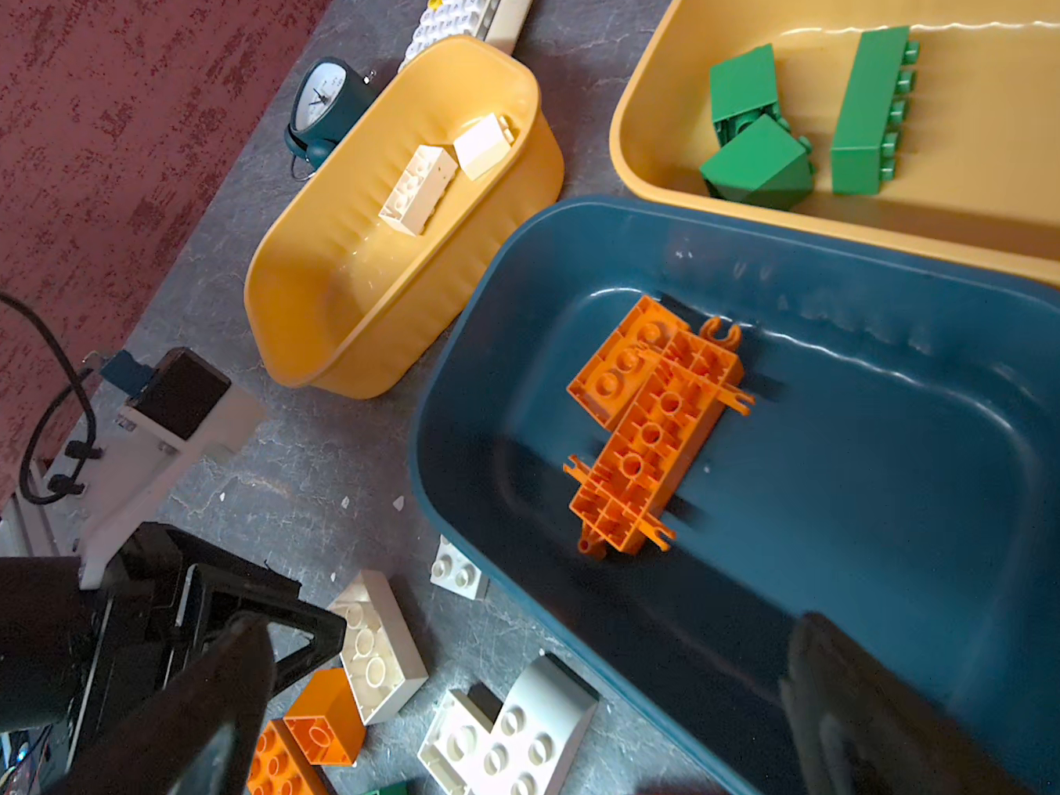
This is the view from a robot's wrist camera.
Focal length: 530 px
### Turn this photo 90° to the right: does the white block at pixel (381, 658) end up above or below the green brick at pixel (867, 135)?
above

### Numbering the items starting from the image's left edge, which gets number 1, the white block at pixel (381, 658) or the green brick at pixel (867, 135)?
the white block

### If you slide a sheet of paper down over the printed photo from its top edge, which of the white block at pixel (381, 658) or the green brick at pixel (867, 135) gets hidden first?
the green brick

